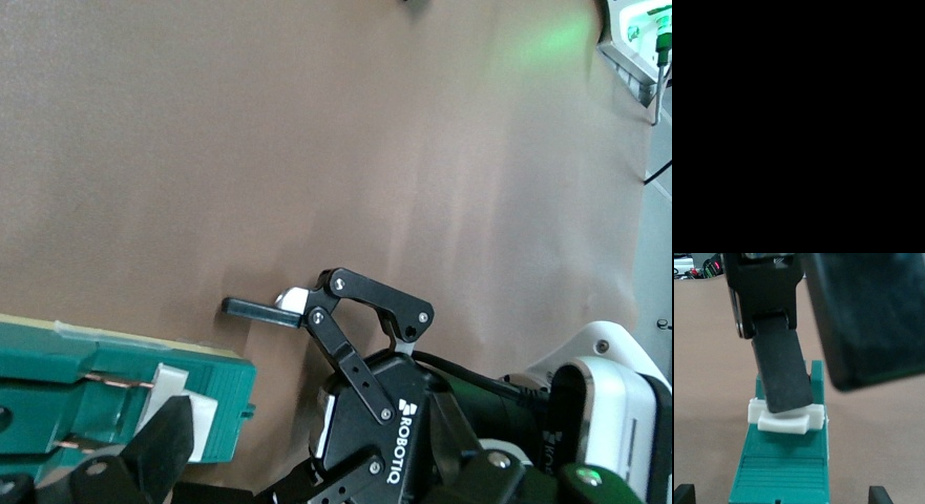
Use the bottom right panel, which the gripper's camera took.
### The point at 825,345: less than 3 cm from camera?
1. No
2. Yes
1

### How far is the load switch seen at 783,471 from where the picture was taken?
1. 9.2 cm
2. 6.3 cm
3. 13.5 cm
3

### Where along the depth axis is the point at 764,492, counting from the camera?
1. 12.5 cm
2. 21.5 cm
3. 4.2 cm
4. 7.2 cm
1

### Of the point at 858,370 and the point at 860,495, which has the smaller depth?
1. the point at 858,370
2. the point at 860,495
1

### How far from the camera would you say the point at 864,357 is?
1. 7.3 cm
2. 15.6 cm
1

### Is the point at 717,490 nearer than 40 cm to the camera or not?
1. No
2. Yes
2

